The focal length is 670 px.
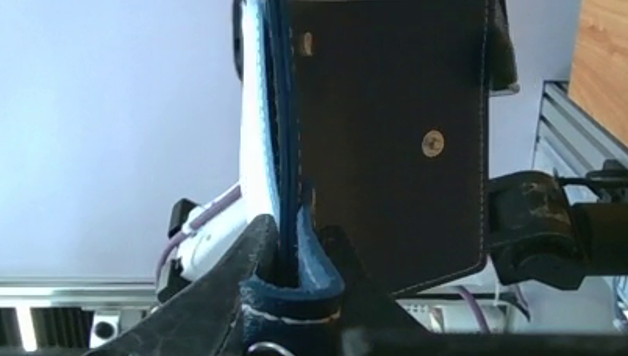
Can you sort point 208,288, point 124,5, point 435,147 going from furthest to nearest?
1. point 124,5
2. point 435,147
3. point 208,288

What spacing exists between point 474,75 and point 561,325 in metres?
0.644

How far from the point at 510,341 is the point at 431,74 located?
0.186m

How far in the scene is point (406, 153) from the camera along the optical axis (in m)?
0.211

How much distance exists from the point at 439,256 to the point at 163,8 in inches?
25.15

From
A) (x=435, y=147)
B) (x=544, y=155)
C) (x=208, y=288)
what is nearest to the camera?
(x=208, y=288)

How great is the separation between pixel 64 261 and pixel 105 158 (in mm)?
173

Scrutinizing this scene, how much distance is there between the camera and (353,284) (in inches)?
4.07

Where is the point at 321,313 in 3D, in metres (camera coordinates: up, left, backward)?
(-0.018, -0.001, -0.090)

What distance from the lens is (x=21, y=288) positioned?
0.935 metres

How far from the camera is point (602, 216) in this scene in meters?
0.544

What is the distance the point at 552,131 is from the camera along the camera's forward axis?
2.633ft

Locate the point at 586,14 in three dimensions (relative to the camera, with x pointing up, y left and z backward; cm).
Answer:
(17.5, -29.2, -70.2)

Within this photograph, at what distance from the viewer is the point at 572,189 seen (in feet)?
2.302

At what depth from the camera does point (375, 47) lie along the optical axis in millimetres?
203

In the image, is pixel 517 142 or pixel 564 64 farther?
pixel 517 142

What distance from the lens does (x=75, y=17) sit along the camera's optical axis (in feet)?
2.570

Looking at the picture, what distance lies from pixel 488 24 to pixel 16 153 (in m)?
0.775

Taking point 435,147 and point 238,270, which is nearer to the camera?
point 238,270

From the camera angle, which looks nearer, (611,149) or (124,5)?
(611,149)

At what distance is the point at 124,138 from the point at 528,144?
51.9 cm

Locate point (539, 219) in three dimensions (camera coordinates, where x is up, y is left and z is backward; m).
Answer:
(-0.032, -0.177, -0.522)

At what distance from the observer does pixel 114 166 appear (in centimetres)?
86.8
